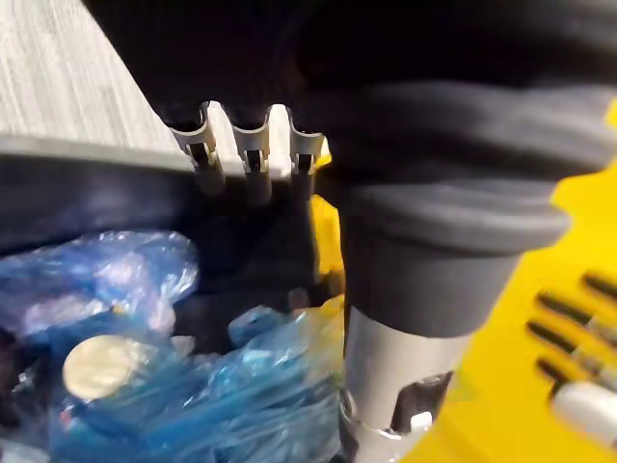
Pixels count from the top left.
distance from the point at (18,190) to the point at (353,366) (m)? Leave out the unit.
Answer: 0.173
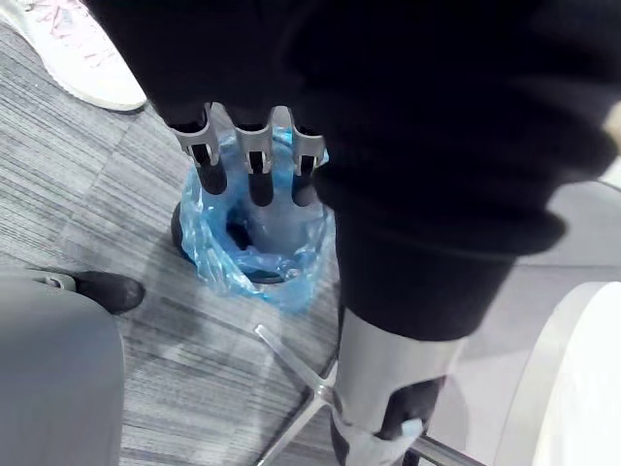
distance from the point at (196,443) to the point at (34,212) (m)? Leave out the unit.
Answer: 0.497
